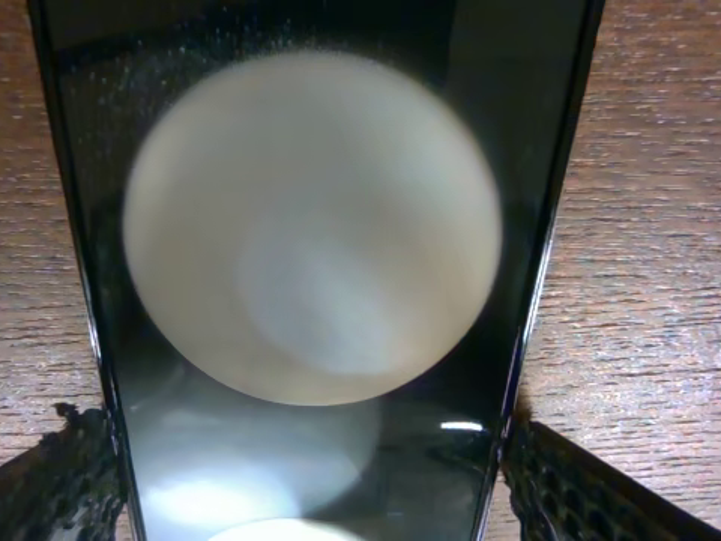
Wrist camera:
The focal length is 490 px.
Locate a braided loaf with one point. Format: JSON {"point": null}
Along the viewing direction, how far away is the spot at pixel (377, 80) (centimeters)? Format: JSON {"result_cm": 6.8}
